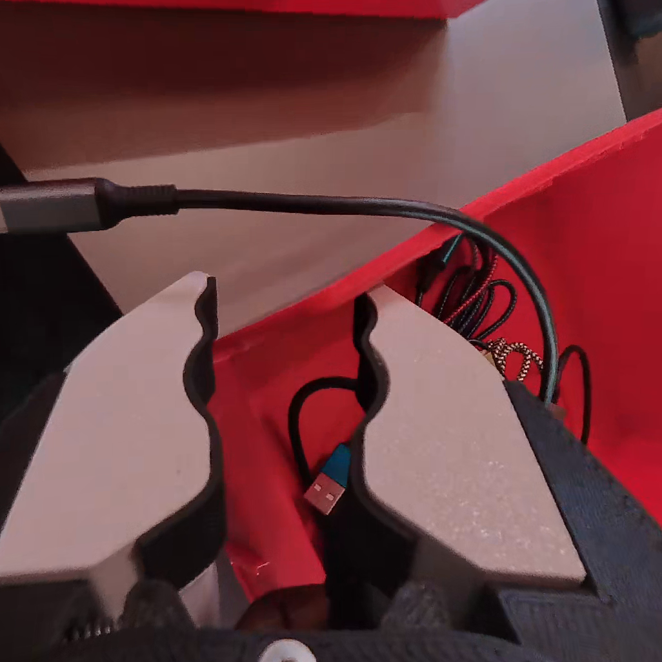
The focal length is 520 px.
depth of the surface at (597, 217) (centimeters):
31.6
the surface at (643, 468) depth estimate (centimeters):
33.5
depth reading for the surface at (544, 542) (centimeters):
7.0
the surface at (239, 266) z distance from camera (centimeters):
20.4
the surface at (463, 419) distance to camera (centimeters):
8.7
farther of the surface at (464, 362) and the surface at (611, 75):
surface at (611, 75)
